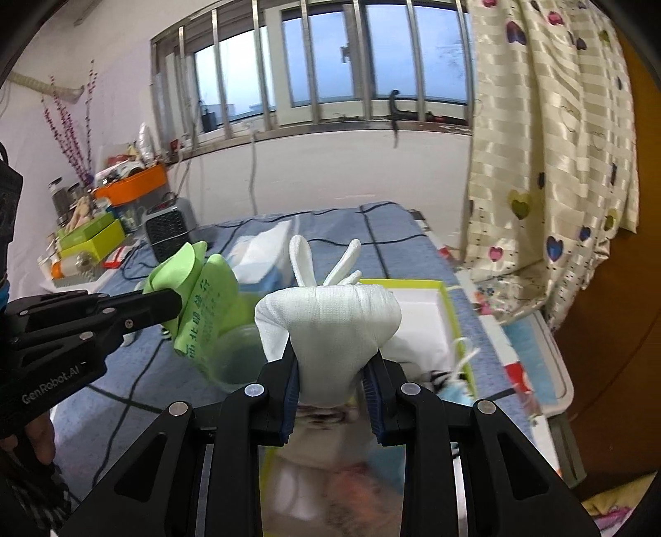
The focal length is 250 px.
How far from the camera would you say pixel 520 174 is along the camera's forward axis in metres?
0.422

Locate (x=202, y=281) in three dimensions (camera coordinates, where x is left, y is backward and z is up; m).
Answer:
(0.085, -0.157, -0.003)

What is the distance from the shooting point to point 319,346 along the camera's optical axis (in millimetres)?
97

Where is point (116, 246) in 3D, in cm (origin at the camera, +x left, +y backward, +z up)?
(66.4, -58.7, 9.6)

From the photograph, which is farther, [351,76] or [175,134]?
[175,134]

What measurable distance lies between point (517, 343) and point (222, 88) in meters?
1.145

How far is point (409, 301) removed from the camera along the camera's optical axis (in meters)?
0.305

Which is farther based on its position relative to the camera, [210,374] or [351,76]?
[351,76]

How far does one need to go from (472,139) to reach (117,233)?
106.5 centimetres

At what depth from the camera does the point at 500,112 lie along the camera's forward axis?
387 mm

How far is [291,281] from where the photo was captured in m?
0.358

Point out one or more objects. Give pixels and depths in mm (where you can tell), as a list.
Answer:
- translucent green cup (238, 355): 199 mm
- heart-print curtain (550, 165)
- bunched white glove (331, 314): 96 mm

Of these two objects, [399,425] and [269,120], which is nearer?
[399,425]

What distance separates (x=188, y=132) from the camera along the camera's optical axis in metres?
0.661

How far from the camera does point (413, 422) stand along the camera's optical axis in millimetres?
66

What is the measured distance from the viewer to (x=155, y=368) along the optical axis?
0.244m

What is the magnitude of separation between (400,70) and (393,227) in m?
0.475

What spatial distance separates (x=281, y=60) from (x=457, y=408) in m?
0.845
